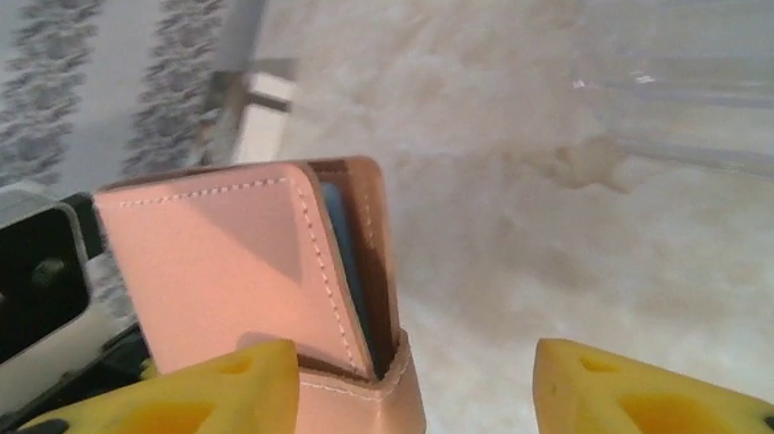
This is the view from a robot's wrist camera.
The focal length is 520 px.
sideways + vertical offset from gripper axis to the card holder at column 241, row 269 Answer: 3.8 centimeters left, then 0.4 centimeters up
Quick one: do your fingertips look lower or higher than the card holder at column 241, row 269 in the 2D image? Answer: lower
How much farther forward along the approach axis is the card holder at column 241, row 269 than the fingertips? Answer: about 2.3 centimeters
